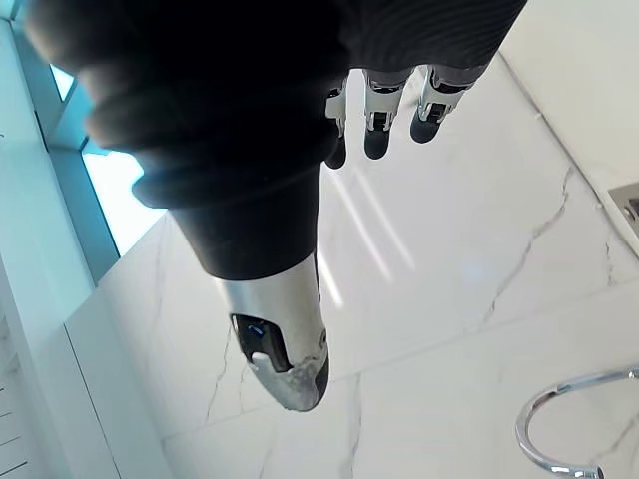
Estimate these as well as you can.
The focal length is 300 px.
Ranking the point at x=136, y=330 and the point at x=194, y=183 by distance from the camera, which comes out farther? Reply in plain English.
Of the two, the point at x=136, y=330 and the point at x=194, y=183, the farther is the point at x=136, y=330.

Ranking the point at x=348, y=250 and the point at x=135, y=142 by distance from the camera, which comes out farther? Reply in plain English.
Of the two, the point at x=348, y=250 and the point at x=135, y=142, the farther is the point at x=348, y=250.

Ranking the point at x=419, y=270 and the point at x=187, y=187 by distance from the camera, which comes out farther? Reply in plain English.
Of the two, the point at x=419, y=270 and the point at x=187, y=187, the farther is the point at x=419, y=270.

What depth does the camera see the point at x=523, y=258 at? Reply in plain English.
In camera coordinates, the point at x=523, y=258 has a depth of 24.1 inches.

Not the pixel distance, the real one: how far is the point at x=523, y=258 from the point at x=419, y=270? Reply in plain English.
A straight line from the point at x=523, y=258 to the point at x=419, y=270 would be 8.0 inches long.

